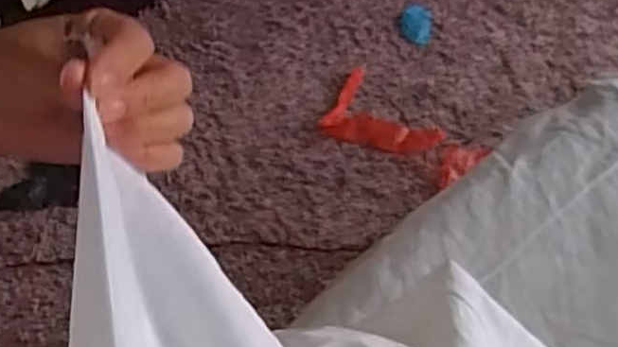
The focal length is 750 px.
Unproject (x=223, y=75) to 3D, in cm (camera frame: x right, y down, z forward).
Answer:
(-18.6, -21.6, 165.3)

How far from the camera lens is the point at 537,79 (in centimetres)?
159.7

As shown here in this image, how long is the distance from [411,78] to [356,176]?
299mm

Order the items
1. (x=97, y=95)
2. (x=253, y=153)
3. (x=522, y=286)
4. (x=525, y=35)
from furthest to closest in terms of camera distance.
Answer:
1. (x=525, y=35)
2. (x=253, y=153)
3. (x=522, y=286)
4. (x=97, y=95)

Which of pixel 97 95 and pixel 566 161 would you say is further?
pixel 566 161

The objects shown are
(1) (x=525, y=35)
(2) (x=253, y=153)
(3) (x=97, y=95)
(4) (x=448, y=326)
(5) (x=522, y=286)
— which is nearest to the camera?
(3) (x=97, y=95)

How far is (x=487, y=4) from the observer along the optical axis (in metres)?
1.78

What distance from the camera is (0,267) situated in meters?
1.40

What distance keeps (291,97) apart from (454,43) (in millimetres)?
393

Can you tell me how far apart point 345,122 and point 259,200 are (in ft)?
0.81

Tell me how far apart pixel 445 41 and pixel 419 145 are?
0.30 m

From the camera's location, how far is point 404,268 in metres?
0.76

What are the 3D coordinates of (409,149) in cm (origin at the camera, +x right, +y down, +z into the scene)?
(20.2, -4.8, 150.7)

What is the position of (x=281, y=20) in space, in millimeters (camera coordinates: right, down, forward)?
(-64, -359, 1758)

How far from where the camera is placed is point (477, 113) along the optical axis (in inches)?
61.64

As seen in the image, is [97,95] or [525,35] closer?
[97,95]

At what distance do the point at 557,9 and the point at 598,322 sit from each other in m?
1.23

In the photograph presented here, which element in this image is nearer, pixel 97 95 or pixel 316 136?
pixel 97 95

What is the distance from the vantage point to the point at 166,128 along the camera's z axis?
13.57 inches

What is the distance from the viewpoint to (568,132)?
85.1 cm

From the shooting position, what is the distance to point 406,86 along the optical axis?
64.00 inches

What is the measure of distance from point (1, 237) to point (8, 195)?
0.287 feet

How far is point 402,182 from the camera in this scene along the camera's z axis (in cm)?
145.8
